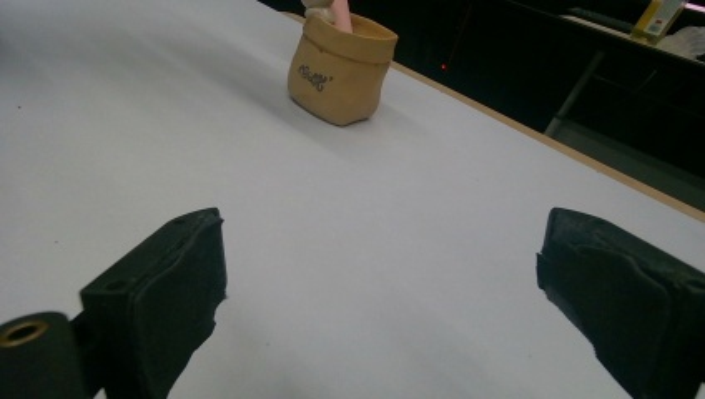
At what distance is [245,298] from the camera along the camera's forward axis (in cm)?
15.9

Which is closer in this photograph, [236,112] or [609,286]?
[609,286]

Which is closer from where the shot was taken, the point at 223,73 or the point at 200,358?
the point at 200,358

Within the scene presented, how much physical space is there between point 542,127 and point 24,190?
1.73 m

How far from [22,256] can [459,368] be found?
0.627 ft

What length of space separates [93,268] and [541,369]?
0.20 m

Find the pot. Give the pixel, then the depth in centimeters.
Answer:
(340, 72), 28.7 centimeters

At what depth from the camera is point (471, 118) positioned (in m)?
0.41

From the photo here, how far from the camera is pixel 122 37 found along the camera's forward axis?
1.171ft

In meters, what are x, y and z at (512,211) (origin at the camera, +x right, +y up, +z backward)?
(0.121, -0.010, -0.271)

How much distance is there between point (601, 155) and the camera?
148.4 cm

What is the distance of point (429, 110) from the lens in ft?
1.32

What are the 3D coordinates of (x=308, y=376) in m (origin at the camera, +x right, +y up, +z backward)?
(-0.017, -0.068, -0.139)

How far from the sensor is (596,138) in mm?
1474

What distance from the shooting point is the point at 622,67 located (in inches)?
52.75

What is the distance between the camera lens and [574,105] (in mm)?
1474

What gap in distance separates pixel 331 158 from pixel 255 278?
125mm

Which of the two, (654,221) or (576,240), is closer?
(576,240)
